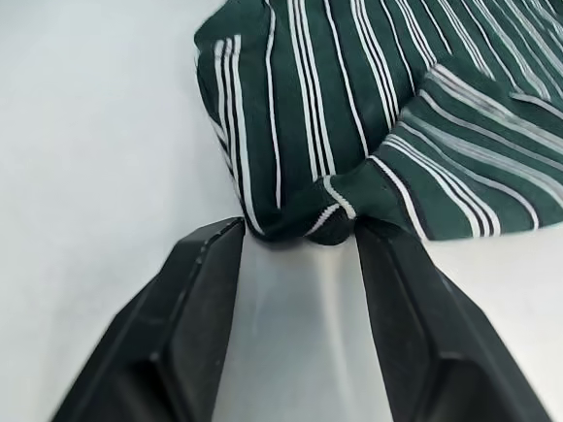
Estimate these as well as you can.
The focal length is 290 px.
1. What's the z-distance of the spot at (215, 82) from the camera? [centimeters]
12.7 centimeters
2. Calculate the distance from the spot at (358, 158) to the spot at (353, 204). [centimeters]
3.0 centimeters
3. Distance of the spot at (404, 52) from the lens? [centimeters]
16.2 centimeters
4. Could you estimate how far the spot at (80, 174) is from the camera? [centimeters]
10.9 centimeters
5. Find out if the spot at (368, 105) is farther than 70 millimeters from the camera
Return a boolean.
True
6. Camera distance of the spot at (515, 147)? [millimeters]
133 millimeters
